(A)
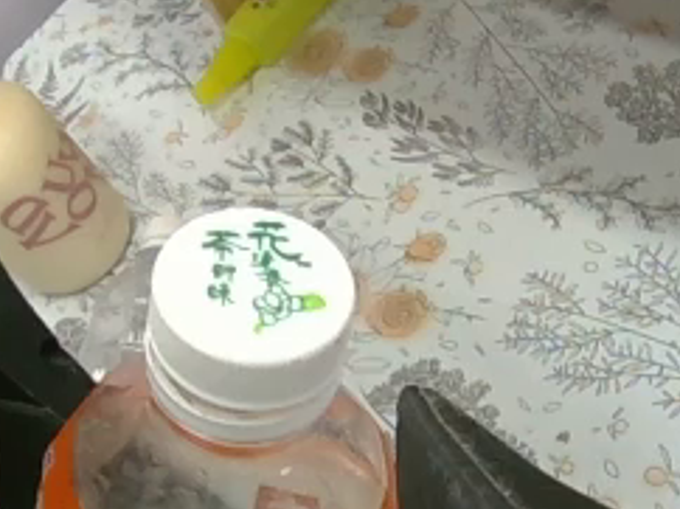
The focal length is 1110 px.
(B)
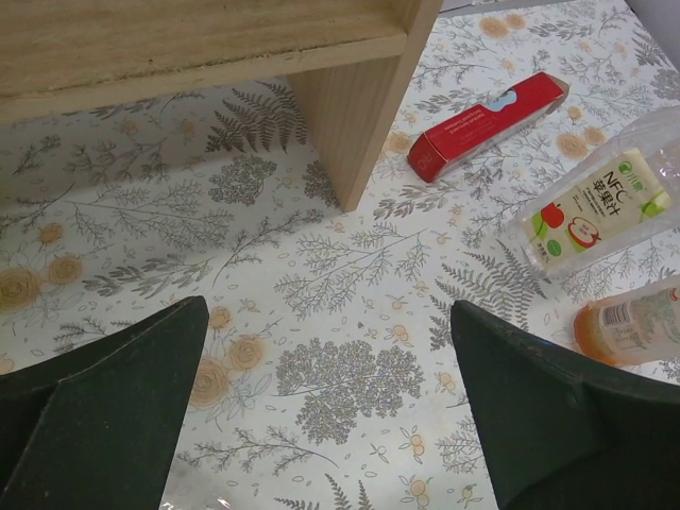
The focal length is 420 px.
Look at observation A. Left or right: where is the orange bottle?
left
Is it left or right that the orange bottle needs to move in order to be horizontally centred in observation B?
left
